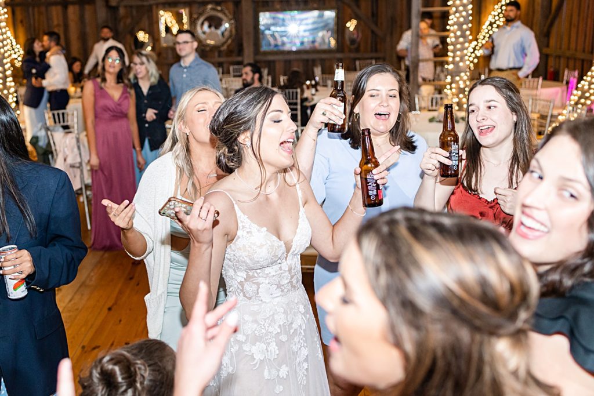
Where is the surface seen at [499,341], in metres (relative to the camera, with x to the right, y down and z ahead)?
(0.29, 0.20, 0.86)

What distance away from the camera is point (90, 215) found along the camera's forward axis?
601cm

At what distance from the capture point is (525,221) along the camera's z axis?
3.88 ft

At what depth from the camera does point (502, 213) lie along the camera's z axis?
2.28m

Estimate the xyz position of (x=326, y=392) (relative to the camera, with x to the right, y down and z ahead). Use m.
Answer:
(0.11, 0.70, 2.17)

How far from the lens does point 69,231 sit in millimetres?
1944

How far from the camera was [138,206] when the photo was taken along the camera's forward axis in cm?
249

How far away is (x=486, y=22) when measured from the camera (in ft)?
29.2

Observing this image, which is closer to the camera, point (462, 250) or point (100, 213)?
point (462, 250)

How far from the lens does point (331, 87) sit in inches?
358

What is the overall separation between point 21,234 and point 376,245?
1375mm

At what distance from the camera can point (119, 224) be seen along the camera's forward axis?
2.15m

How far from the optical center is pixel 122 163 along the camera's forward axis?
5.04 m

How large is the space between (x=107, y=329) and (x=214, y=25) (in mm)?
8914

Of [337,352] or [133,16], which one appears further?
[133,16]

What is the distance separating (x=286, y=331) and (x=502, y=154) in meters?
1.13

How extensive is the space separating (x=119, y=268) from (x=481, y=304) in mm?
4170

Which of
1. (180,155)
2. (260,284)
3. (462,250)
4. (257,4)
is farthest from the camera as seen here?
(257,4)

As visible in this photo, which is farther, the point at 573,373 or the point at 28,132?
the point at 28,132

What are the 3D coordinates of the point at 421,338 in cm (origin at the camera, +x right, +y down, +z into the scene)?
(17, 19, 82)

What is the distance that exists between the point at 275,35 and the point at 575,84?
6.20 meters

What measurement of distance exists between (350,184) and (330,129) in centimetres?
34

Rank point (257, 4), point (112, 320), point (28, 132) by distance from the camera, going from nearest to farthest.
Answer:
point (112, 320), point (28, 132), point (257, 4)
